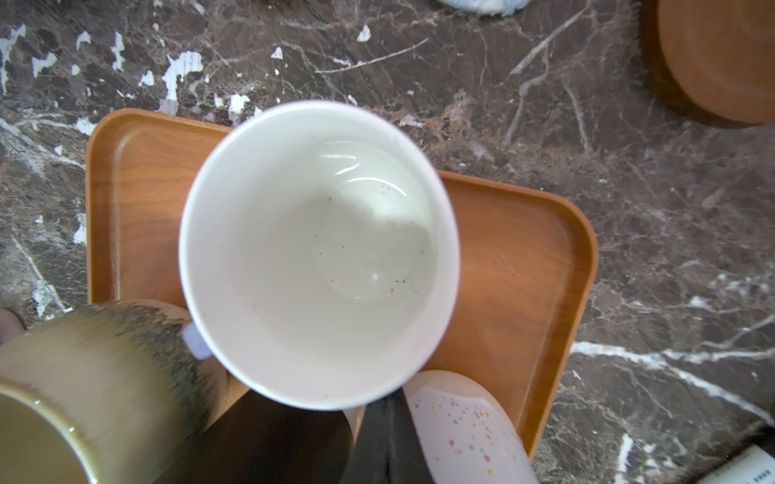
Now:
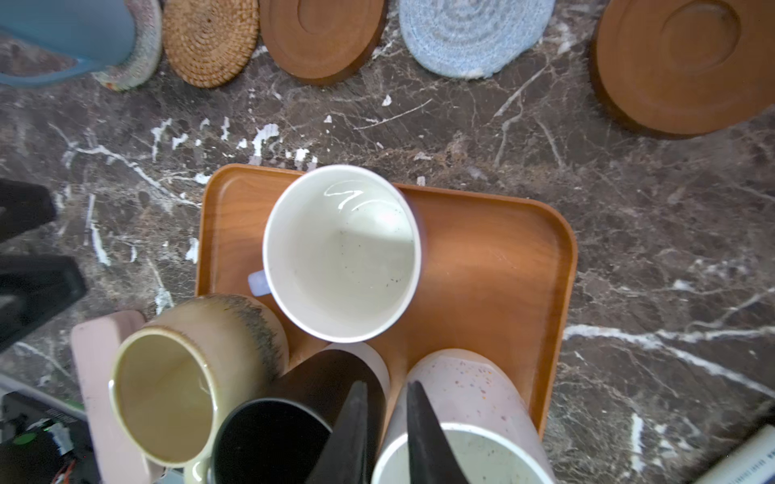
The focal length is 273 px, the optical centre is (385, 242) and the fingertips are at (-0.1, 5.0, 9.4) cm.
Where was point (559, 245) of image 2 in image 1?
[573, 251]
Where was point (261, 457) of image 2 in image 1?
out of view
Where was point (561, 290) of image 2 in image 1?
[571, 306]
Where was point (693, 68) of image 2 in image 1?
[769, 34]
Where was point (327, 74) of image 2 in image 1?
out of view
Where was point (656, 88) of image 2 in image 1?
[723, 56]
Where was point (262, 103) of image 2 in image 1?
[175, 16]
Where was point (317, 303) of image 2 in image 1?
[270, 325]
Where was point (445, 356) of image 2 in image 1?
[431, 387]
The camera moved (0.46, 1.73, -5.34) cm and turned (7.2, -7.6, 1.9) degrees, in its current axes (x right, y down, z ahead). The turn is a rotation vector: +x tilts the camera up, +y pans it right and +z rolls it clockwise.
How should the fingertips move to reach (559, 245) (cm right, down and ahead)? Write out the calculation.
Same point in image 1: (573, 251)
Lens distortion: small
With the camera's turn undone = (573, 251) rotated by (-7.2, 7.6, -1.9) degrees = (636, 281)
Disparity in x = 636 − 559 = 77 px
Pixels from centre = 636 − 385 = 251 px
Depth = (focal length × move right − pixels from centre × move ahead) ÷ disparity = (273 × 0.46 − 251 × (-5.34)) ÷ 77 = (125.58 − (-1340.34)) ÷ 77 = 1465.92 ÷ 77 = 19.0 cm
Right of the camera = (x − centre x) × depth ÷ focal length = (559 − 385) × 19.0 ÷ 273 = 12.1 cm
Down from the camera = (y − centre y) × depth ÷ focal length = (245 − 242) × 19.0 ÷ 273 = 0.2 cm
Offset = (right, down, depth) − fingertips = (12.1, 0.2, 19.0) − (-0.1, 5.0, 9.4) = (12.2, -4.8, 9.6) cm
Would the fingertips close on that exact spot? no
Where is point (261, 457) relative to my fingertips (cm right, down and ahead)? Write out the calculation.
Same point in image 1: out of view, so can't triangulate
Depth by eye ≈ 16.9 cm
Right of the camera ≈ -7.7 cm
Down from the camera ≈ 12.5 cm
Offset = (right, down, depth) − fingertips = (-7.7, 12.5, 16.9) − (-0.1, 5.0, 9.4) = (-7.6, 7.5, 7.5) cm
Would the fingertips close on that exact spot? no
